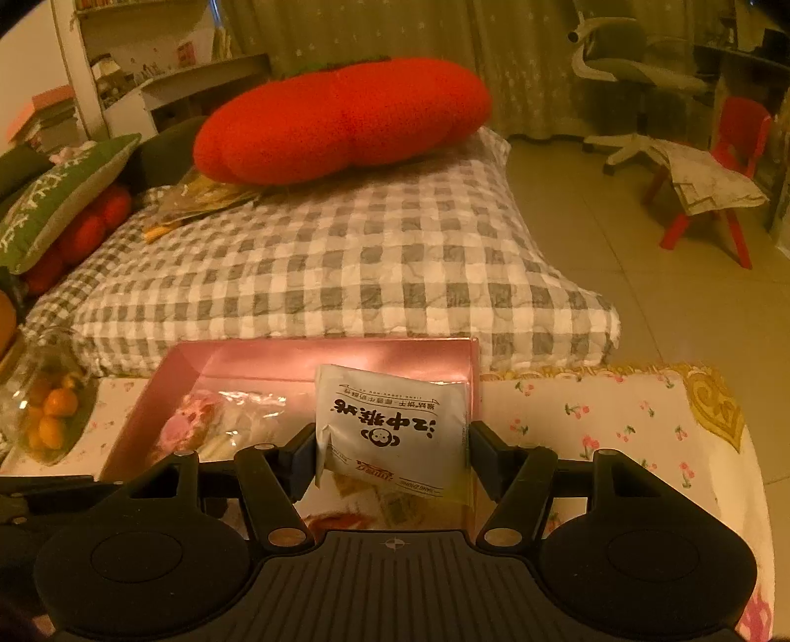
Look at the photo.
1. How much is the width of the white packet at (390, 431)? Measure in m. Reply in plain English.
To fit around the white packet at (390, 431), the fingers should spread 0.054 m.
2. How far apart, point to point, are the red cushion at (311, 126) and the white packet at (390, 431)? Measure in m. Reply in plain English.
The actual distance between the red cushion at (311, 126) and the white packet at (390, 431) is close to 0.287 m.
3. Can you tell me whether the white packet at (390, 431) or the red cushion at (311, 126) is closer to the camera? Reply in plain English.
Looking at the white packet at (390, 431) and the red cushion at (311, 126), the camera sits closer to the white packet.
